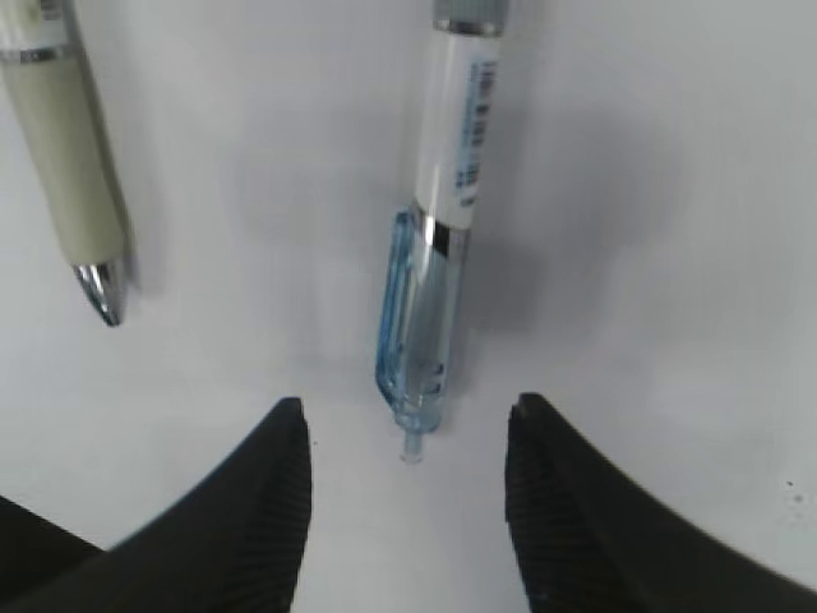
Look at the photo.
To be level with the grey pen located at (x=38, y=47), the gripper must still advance 15 millimetres.
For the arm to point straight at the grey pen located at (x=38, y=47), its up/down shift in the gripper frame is 65 millimetres up.
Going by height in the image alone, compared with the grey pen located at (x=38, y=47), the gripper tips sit lower.
